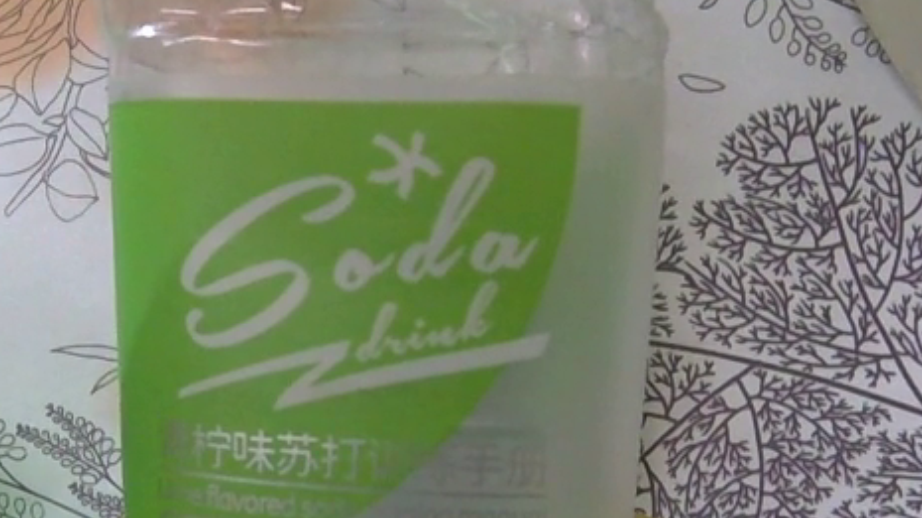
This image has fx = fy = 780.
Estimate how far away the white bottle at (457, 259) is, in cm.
7.0
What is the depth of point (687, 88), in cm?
11.5
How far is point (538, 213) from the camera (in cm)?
6.4
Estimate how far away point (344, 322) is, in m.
0.07
